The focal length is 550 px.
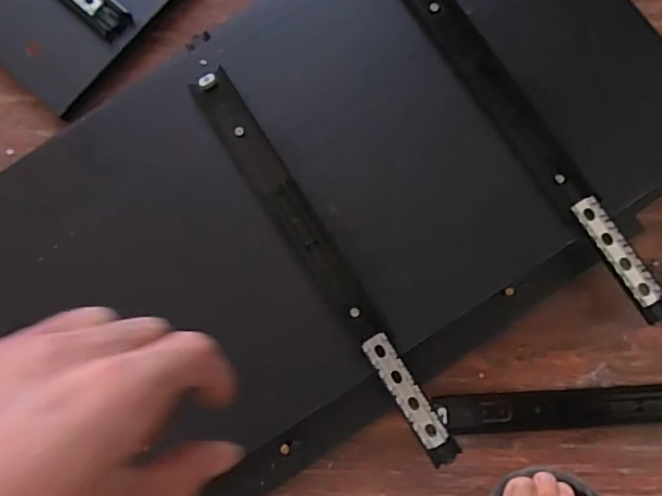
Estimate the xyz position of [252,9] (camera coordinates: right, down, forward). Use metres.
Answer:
(-0.073, -0.224, 0.521)

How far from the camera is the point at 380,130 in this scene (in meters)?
0.500

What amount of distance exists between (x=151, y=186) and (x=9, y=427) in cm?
40.0

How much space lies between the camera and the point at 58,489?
0.175 m

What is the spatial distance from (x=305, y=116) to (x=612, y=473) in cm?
42.1

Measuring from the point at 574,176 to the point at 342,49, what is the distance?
9.26 inches

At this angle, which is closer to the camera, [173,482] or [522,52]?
[173,482]

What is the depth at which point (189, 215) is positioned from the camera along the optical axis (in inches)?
22.90

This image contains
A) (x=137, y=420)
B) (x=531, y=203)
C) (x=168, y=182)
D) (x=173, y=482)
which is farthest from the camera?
(x=168, y=182)

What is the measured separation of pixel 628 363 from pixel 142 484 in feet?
1.481

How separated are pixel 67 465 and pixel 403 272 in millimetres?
340

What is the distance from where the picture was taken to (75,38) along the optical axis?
0.547 metres

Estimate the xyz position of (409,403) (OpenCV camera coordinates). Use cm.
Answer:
(6.4, 12.8, 45.5)

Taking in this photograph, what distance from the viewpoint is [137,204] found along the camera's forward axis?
1.771 ft

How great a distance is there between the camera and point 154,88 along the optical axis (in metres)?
0.545

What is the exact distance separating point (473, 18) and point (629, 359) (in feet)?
1.106

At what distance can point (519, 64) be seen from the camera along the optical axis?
0.490 m

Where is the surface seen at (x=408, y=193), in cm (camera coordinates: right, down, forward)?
(6.9, -4.8, 49.3)

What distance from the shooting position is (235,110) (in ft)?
1.639

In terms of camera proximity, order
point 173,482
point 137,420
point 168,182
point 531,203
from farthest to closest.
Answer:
1. point 168,182
2. point 531,203
3. point 173,482
4. point 137,420

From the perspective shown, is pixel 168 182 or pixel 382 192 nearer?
pixel 382 192

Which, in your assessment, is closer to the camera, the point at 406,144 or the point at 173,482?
the point at 173,482

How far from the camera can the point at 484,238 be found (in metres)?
0.481
